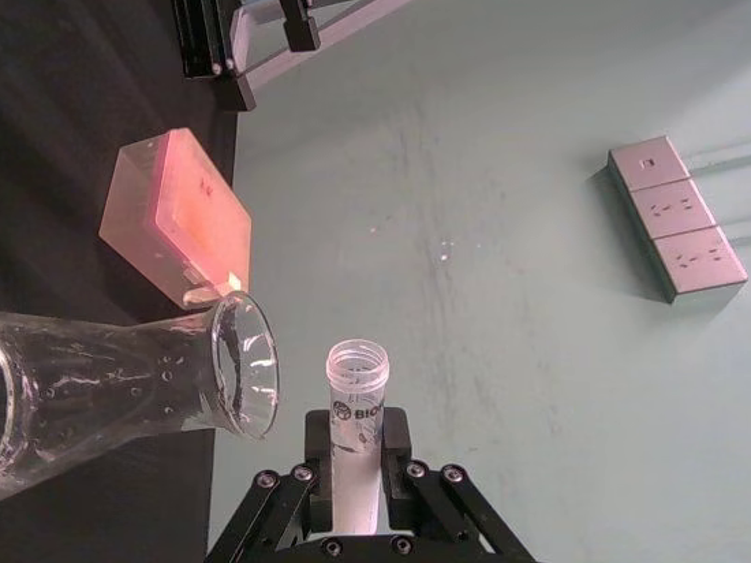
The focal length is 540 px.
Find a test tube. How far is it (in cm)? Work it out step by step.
Location: (359, 413)
Opposite edges: (329, 436), (381, 436)
Apparent size = 381 - 329 = 52 px
Real size ≈ 1.4 cm
Depth = focal length × real size / apparent size = 540 × 1.4 / 52 = 14.5 cm
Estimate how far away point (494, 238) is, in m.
0.838
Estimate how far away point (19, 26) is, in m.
0.306
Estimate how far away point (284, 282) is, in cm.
90.6
